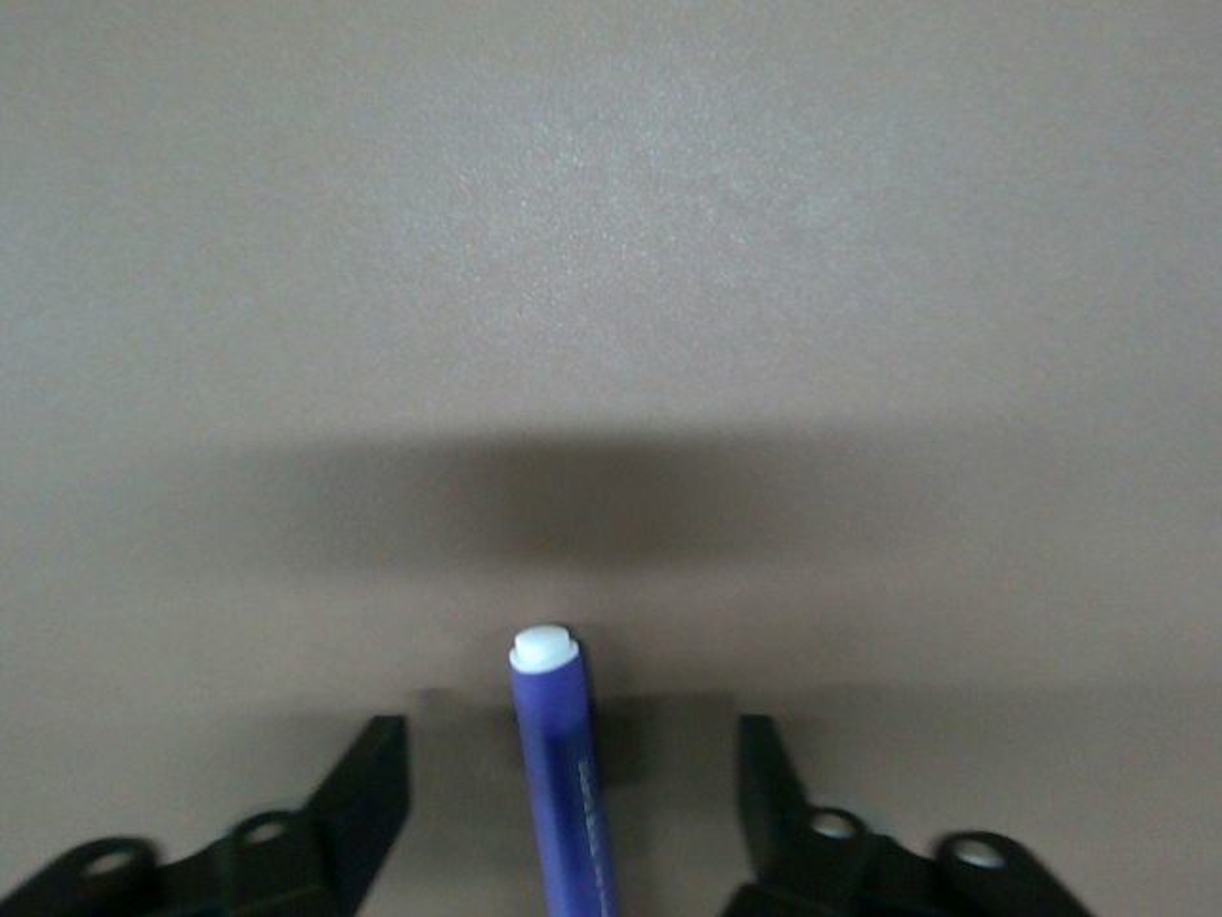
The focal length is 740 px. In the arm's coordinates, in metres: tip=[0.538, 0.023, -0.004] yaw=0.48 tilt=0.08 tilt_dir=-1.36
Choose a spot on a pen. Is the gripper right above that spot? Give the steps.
Pen: pixel (568, 765)
Where the gripper would land: (570, 747)
Gap right in the picture ≈ 0.000 m
Gap up in the picture ≈ 0.000 m
Picture right, in the arm's axes = (cos(yaw), sin(yaw)) = (cos(0.48), sin(0.48)) = (0.887, 0.462)
Picture up, in the arm's axes = (-sin(yaw), cos(yaw)) = (-0.462, 0.887)
Move = gap right * picture right + gap up * picture up = 0.000 * (0.887, 0.462) + 0.000 * (-0.462, 0.887) = (0.000, 0.000) m
Target = tip + move = (0.538, 0.023) + (0.000, 0.000) = (0.538, 0.023) m
Distance to move = sqrt(0.000^2 + 0.000^2) = 0.000 m
Lined up (within 0.02 m)? 0.000 < 0.02, so yes
